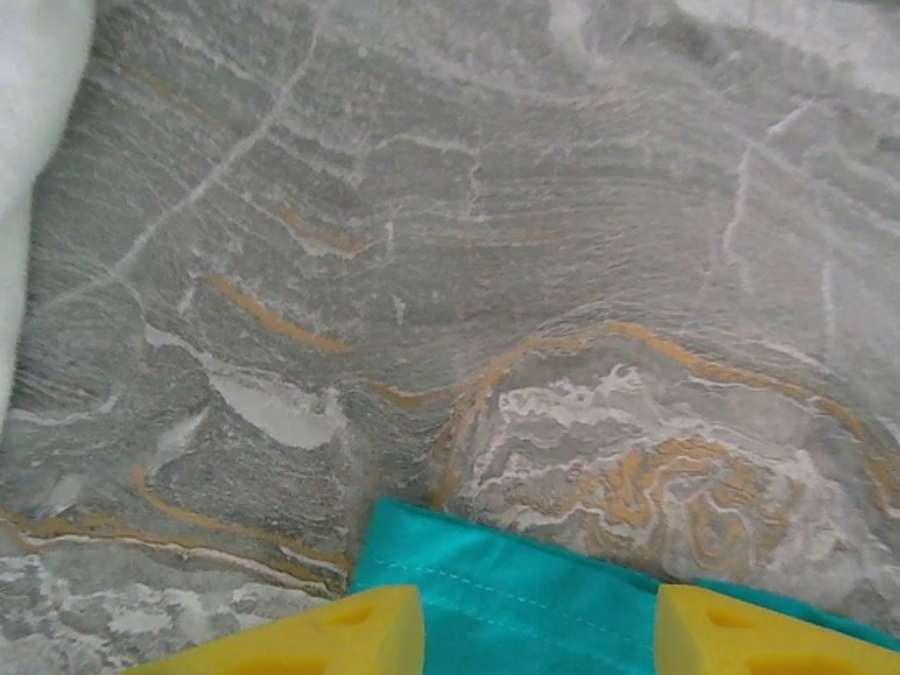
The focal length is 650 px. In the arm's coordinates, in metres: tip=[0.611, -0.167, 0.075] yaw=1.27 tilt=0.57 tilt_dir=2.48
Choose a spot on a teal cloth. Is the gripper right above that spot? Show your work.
Teal cloth: pixel (538, 674)
Spot straight below the gripper: (492, 562)
Error right in the picture: about 0.011 m
Error up in the picture: about -0.024 m
Picture right, in the arm's axes = (cos(yaw), sin(yaw)) = (cos(1.27), sin(1.27)) = (0.296, 0.955)
Picture up, in the arm's axes = (-sin(yaw), cos(yaw)) = (-0.955, 0.296)
Move = error right * picture right + error up * picture up = 0.011 * (0.296, 0.955) + (-0.024) * (-0.955, 0.296) = (0.026, 0.003) m
Goal = tip + move = (0.611, -0.167) + (0.026, 0.003) = (0.637, -0.164) m
Distance to move = sqrt(0.026^2 + 0.003^2) = 0.026 m
Lined up (within 0.02 m)? 0.026 >= 0.02, so no
